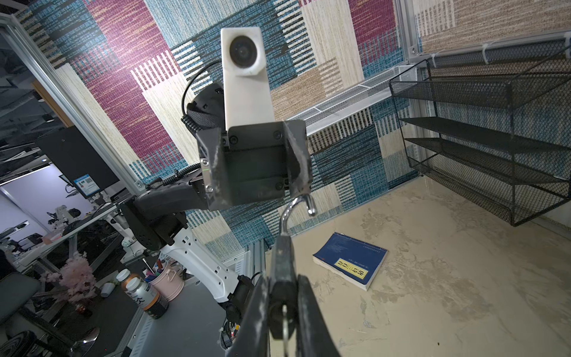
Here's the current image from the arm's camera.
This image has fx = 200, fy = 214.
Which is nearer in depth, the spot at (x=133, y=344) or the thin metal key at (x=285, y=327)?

The thin metal key at (x=285, y=327) is nearer the lens.

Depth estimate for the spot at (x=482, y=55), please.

Approximately 17 inches.

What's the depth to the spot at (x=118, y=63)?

23 inches from the camera.

